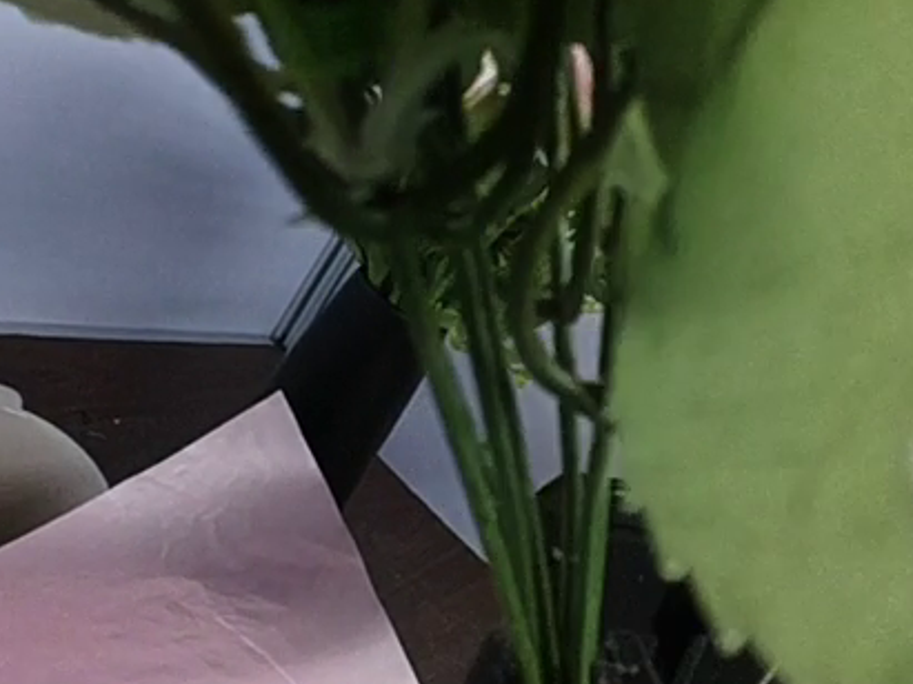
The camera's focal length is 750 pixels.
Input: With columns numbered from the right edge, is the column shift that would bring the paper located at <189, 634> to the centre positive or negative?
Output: negative
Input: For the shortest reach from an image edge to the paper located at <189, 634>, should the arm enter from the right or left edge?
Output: left
